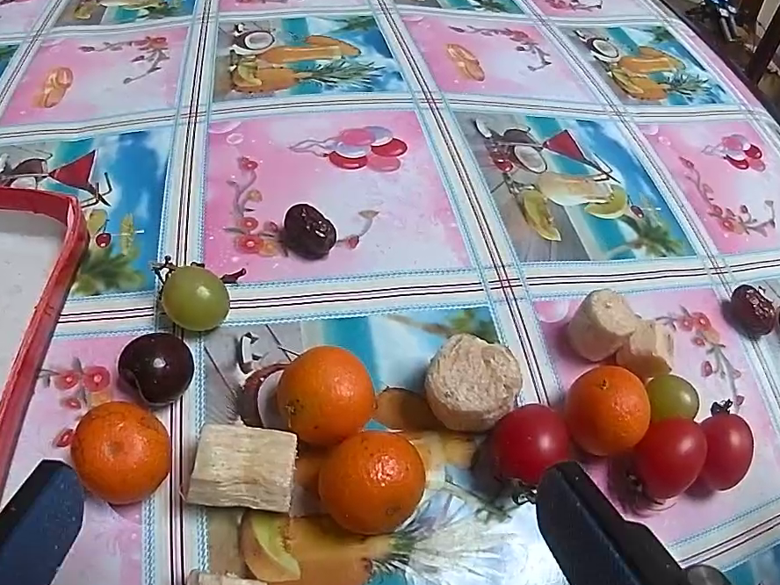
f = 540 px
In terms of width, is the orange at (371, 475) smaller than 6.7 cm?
yes
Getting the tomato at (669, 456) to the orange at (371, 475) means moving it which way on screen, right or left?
left
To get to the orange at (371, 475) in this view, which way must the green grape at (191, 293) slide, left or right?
right
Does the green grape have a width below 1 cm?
no
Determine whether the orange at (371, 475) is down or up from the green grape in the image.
down
